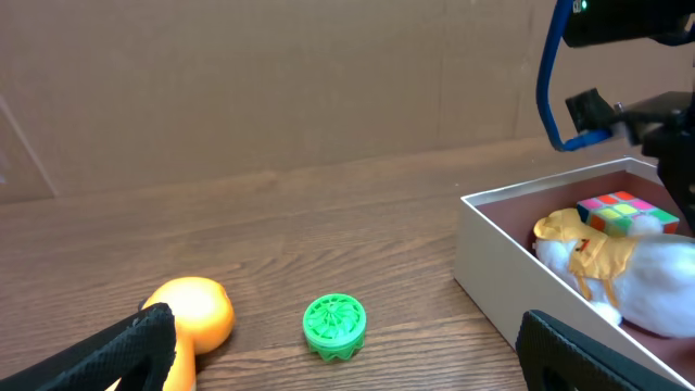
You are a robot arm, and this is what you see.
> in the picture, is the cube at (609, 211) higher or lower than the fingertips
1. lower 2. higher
2.
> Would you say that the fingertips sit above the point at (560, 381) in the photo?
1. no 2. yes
2.
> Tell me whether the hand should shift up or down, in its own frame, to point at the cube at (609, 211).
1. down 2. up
1.
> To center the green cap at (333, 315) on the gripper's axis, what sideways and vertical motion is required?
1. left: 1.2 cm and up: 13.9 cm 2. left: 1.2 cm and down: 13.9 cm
2.
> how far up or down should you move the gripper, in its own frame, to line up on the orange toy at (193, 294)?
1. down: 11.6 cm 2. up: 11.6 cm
1.
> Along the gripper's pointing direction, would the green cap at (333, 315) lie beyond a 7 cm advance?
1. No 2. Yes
2.
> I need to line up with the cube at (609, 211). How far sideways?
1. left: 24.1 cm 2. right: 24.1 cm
2.
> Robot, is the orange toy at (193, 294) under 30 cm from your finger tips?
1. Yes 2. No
1.
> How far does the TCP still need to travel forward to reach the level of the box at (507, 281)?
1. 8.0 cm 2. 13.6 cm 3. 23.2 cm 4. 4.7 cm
2.
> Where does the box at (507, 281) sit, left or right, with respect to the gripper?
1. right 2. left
1.
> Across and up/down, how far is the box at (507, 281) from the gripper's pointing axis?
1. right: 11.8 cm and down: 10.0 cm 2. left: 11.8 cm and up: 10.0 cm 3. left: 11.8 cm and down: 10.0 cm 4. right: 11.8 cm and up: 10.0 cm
1.
